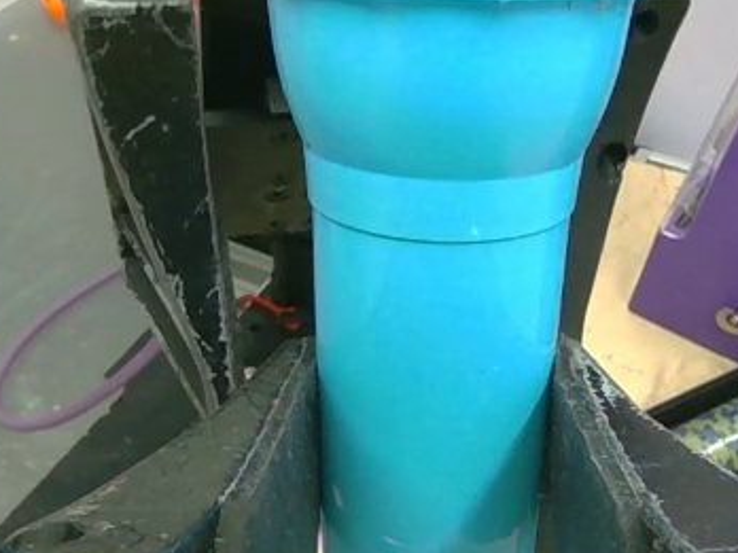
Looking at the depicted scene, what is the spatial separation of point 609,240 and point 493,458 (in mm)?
522

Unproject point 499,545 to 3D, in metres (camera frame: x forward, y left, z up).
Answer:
(0.128, -0.018, -0.037)

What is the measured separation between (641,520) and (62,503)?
458 mm

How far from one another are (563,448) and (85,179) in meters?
0.62

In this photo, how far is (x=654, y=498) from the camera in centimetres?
8.0

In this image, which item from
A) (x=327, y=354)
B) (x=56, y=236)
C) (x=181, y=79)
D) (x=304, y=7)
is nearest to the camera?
(x=304, y=7)

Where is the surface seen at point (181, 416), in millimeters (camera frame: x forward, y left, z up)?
(522, 103, -77)

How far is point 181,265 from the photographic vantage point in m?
0.19

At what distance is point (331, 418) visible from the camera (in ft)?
0.40

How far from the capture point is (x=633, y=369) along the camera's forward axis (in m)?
0.54

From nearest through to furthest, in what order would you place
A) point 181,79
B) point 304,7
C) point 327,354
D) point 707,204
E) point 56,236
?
point 304,7
point 327,354
point 181,79
point 707,204
point 56,236

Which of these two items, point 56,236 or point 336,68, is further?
point 56,236

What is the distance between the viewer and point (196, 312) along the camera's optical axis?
197 mm

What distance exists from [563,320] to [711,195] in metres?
0.32

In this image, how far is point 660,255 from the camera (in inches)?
21.08

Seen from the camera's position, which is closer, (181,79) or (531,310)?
(531,310)

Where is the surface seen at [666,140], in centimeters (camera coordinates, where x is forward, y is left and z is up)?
(72.1, -24.0, 10.9)

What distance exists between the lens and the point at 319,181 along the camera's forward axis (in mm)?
107

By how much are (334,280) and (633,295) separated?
1.582 feet

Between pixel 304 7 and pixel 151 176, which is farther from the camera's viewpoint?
pixel 151 176

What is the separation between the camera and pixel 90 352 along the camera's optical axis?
0.56 m

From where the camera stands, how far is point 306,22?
3.63 inches
